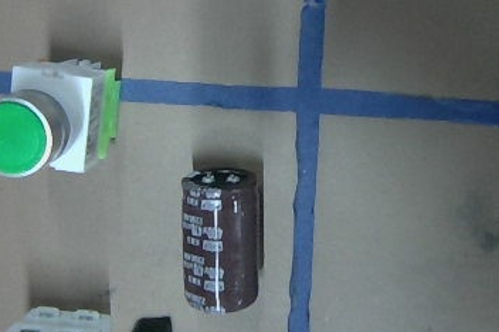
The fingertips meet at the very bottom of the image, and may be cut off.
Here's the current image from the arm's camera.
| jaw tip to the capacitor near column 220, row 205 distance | 0.104 m |
